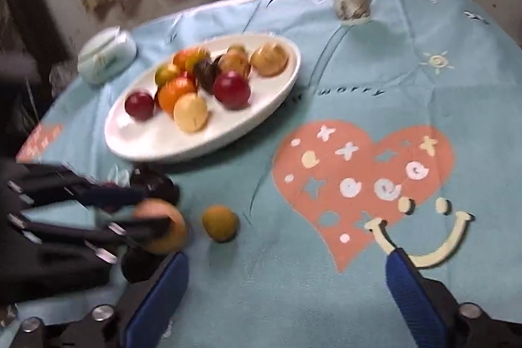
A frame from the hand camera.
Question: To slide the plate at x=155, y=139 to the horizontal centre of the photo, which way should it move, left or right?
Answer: right

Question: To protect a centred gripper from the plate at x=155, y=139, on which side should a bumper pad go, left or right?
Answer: left

